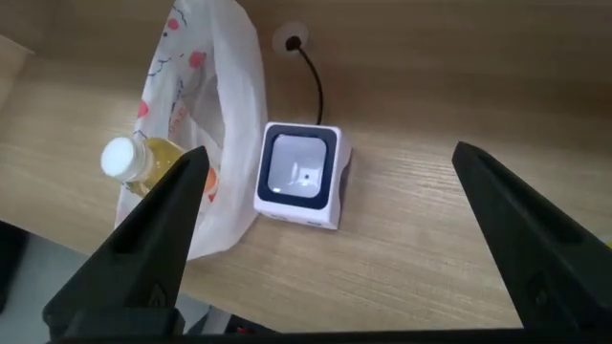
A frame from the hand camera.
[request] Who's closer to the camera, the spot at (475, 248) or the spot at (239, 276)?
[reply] spot at (475, 248)
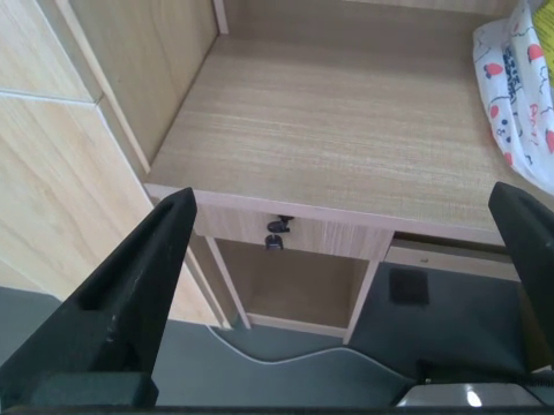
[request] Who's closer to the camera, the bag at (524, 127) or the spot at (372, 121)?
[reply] bag at (524, 127)
